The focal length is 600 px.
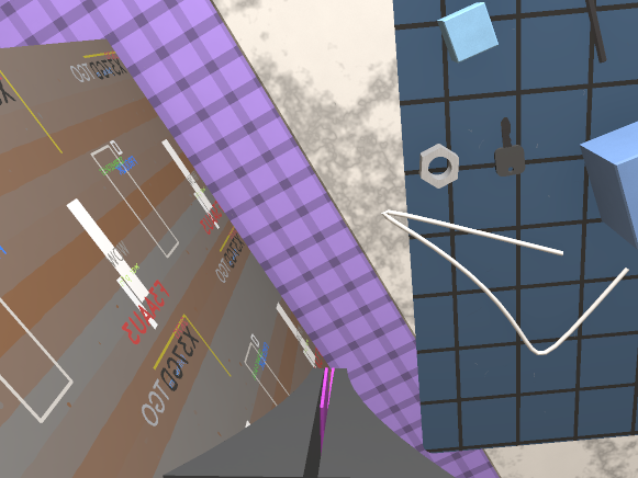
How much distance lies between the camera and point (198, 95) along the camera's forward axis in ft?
3.45

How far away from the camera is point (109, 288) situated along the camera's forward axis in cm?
68.3

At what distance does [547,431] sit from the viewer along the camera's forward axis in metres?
0.50

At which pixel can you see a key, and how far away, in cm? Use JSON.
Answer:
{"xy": [508, 154], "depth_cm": 41.4}

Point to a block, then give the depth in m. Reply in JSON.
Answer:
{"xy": [468, 32], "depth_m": 0.366}

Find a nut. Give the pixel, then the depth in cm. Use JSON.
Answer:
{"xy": [444, 177], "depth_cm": 41.6}

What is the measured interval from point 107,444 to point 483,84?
449mm

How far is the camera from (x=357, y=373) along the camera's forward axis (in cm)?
123.1

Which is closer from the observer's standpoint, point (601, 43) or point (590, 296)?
point (601, 43)

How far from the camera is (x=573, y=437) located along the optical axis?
19.66 inches

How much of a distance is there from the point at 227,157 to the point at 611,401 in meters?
0.78

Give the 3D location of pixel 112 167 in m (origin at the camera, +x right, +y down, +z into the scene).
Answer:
(-0.274, -0.096, 0.828)

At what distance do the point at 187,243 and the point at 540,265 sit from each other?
0.59 m

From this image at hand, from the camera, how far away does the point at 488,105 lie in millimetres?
407

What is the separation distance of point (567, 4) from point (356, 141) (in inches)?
6.51

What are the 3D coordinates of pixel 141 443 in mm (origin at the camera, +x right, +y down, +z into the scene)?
(-172, 199, 601)

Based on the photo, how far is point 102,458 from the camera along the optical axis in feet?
1.79

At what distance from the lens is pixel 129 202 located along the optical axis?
82.0 cm
